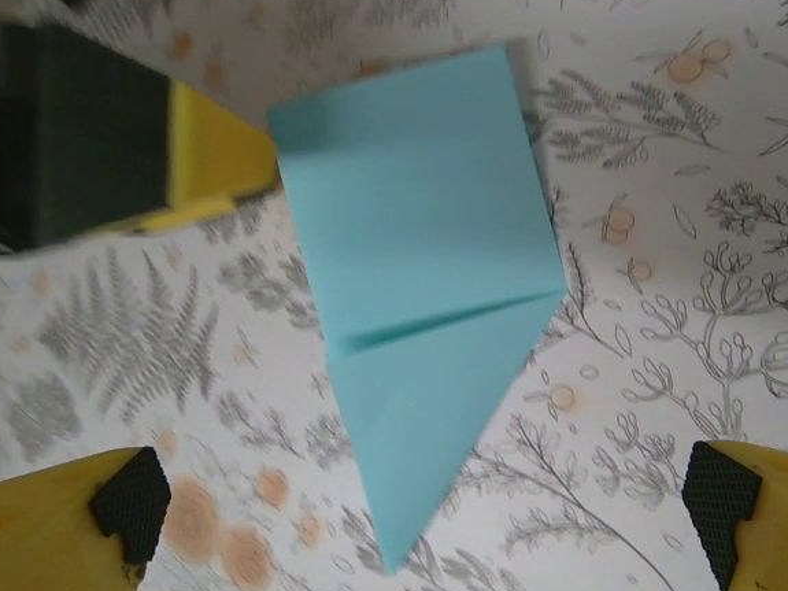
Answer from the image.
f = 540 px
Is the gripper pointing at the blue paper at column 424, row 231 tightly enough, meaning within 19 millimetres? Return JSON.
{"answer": true}
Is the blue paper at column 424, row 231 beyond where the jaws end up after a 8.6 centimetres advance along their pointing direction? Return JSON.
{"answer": true}
